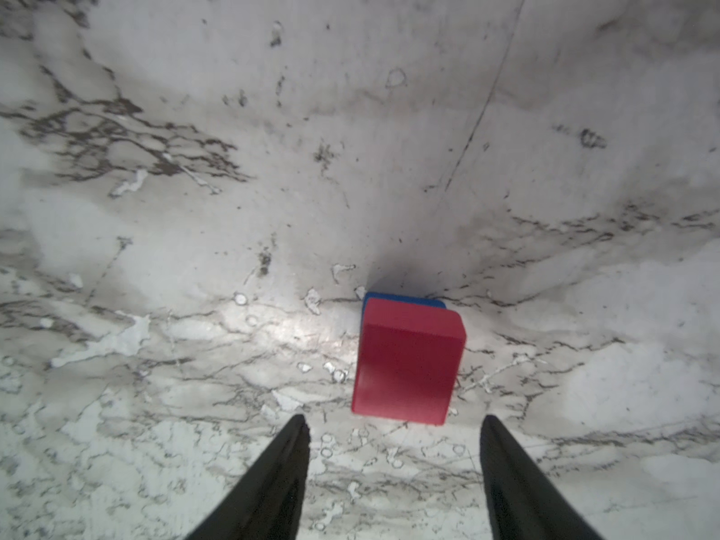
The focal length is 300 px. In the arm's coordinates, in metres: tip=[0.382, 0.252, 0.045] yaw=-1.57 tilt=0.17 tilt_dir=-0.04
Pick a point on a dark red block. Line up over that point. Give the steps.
Dark red block: pixel (413, 338)
Going straight down, the gripper lands at: (393, 369)
Gap right in the picture ~ 0.006 m
Gap up in the picture ~ 0.033 m
Picture right, in the arm's axes = (cos(yaw), sin(yaw)) = (cos(-1.57), sin(-1.57)) = (0.001, -1.000)
Picture up, in the arm's axes = (-sin(yaw), cos(yaw)) = (1.000, 0.001)
Move = gap right * picture right + gap up * picture up = 0.006 * (0.001, -1.000) + 0.033 * (1.000, 0.001) = (0.033, -0.006) m
Target = tip + move = (0.382, 0.252) + (0.033, -0.006) = (0.415, 0.246) m
Length of the move = sqrt(0.033**2 + (-0.006)**2) = 0.034 m
Lined up already (within 0.02 m)? 0.034 >= 0.02, so no
